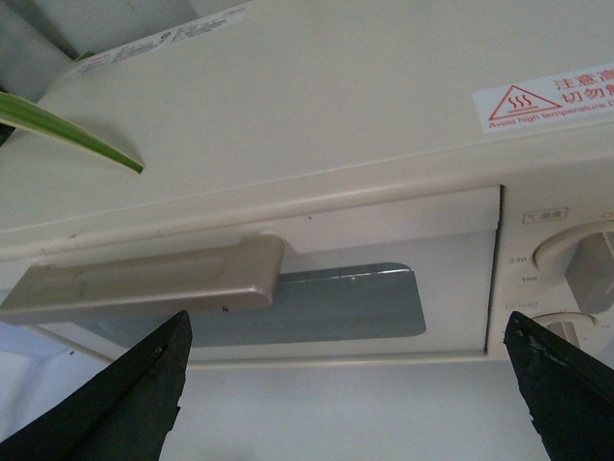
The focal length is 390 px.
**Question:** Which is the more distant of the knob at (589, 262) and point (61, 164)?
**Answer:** Point (61, 164)

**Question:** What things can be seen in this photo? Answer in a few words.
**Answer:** Toaster oven, warning label, green leaf, gripper fingers

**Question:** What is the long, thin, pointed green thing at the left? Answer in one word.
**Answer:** Leaf

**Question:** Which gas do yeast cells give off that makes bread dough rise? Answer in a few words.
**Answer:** Carbon dioxide

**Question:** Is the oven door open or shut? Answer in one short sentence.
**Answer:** The oven door is shut.

